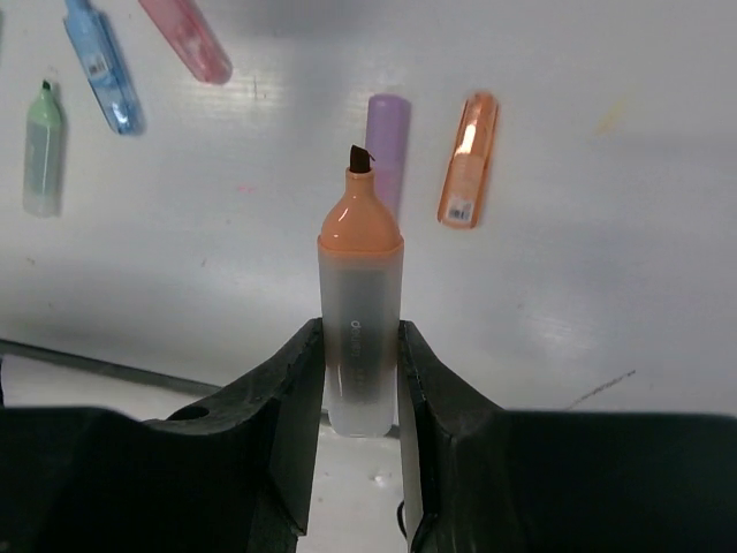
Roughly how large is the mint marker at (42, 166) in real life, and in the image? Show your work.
Actual size ≈ 10.5 cm
Endpoints: (40, 217), (46, 82)
Size in the image = √((46 - 40)² + (217 - 82)²) = 135 px
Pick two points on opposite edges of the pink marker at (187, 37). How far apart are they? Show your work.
Actual size ≈ 2.7 cm
Endpoints: (174, 47), (206, 24)
Size in the image = √((206 - 174)² + (47 - 24)²) = 39 px
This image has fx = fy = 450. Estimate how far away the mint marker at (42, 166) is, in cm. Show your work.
Depth = focal length · actual size / size in the image = 450 · 10.5 / 135 = 35.0 cm
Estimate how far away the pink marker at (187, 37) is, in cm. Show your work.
Depth = focal length · actual size / size in the image = 450 · 2.7 / 39 = 31.2 cm
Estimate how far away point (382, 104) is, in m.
0.287
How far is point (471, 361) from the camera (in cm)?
33.8
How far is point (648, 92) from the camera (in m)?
0.268
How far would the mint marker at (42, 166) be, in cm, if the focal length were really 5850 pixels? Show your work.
Depth = focal length · actual size / size in the image = 5850 · 10.5 / 135 = 455.0 cm
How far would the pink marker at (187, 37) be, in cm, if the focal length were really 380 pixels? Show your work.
Depth = focal length · actual size / size in the image = 380 · 2.7 / 39 = 26.3 cm
